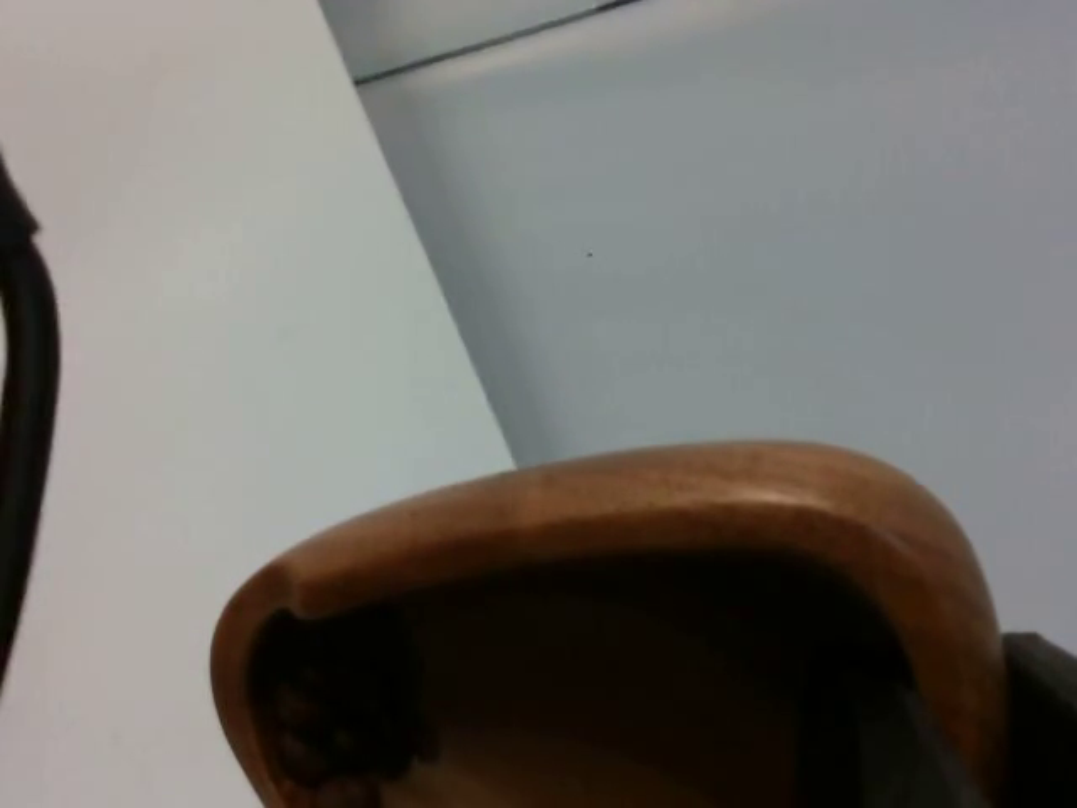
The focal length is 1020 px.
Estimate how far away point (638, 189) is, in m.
0.487
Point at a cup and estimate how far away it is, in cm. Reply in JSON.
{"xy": [623, 638], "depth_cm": 13.0}
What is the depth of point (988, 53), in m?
0.381
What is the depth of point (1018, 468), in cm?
47.3
